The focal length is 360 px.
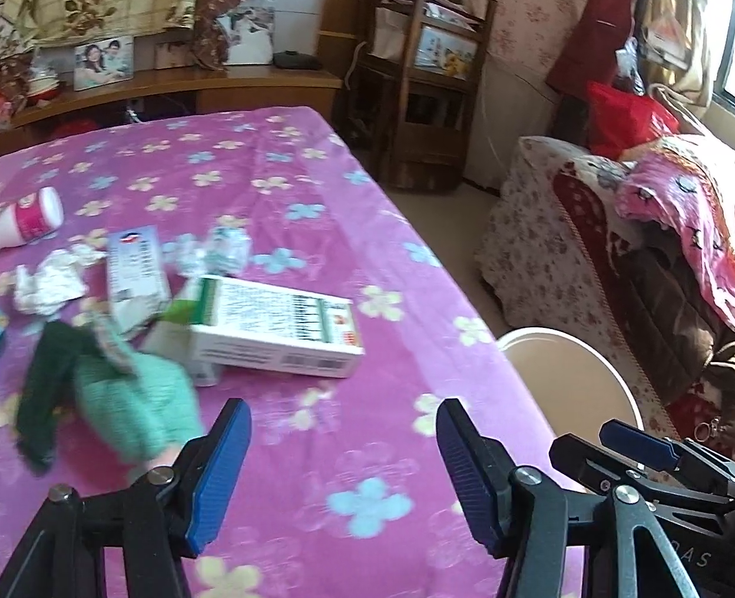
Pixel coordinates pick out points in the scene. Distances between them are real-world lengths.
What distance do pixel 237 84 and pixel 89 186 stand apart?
0.985 metres

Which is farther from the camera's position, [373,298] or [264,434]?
[373,298]

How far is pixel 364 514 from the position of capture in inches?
6.80

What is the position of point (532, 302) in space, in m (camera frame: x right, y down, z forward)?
(0.426, 0.007, 0.864)

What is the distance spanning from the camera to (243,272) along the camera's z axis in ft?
0.942

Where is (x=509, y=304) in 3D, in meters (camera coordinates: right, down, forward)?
(0.397, 0.013, 0.960)

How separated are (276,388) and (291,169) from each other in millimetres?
323

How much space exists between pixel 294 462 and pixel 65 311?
0.220 metres

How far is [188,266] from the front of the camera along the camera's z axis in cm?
24.5

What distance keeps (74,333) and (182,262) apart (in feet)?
0.321

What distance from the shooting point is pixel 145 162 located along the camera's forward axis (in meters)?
0.408

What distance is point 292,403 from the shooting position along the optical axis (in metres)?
0.214

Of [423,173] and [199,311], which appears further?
[423,173]

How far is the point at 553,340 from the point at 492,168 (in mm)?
1308

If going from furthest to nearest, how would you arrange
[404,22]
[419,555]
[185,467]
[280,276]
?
[404,22], [280,276], [419,555], [185,467]

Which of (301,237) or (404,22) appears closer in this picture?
(301,237)

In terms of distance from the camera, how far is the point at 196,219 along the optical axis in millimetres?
331

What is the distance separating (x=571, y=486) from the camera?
0.674 feet

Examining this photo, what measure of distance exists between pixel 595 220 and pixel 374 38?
1.238m

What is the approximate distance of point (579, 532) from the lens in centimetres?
6.2

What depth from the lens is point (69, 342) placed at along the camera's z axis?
15.8cm

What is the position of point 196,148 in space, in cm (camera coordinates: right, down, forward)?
(-24.8, -22.6, 45.8)

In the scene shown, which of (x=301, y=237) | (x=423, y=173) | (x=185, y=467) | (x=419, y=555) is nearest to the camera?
(x=185, y=467)
